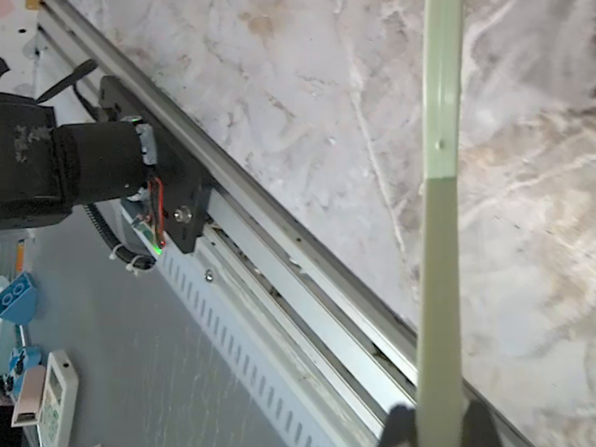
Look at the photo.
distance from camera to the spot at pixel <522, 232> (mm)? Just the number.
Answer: 247
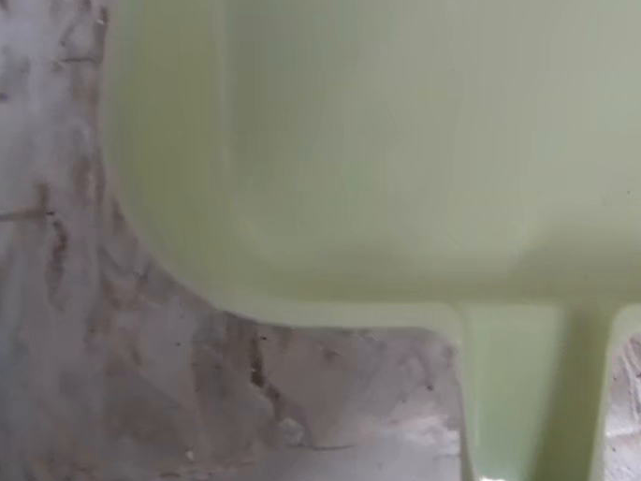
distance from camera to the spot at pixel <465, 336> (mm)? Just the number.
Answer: 83
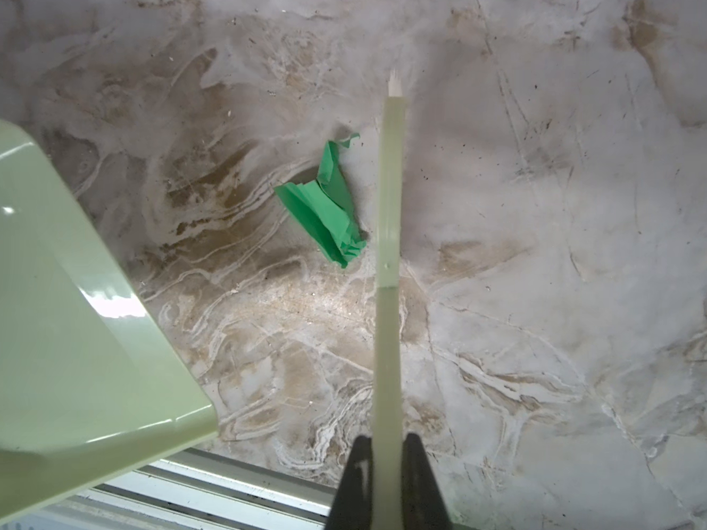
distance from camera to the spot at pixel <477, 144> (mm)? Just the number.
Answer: 197
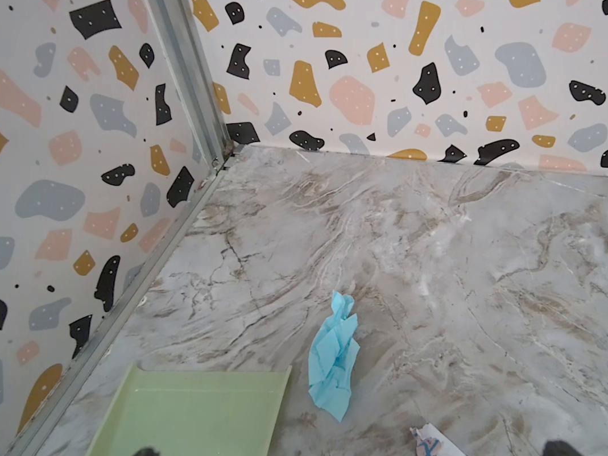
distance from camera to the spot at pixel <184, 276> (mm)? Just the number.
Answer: 392
